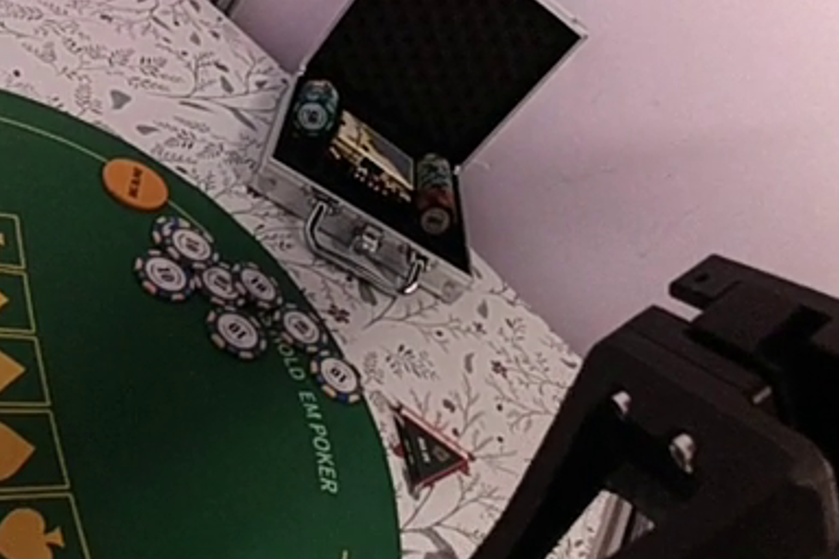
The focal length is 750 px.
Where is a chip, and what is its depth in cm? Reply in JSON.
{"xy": [234, 330], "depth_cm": 44.3}
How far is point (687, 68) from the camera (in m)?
0.662
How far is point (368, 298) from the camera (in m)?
0.574
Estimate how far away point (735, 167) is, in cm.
67.0
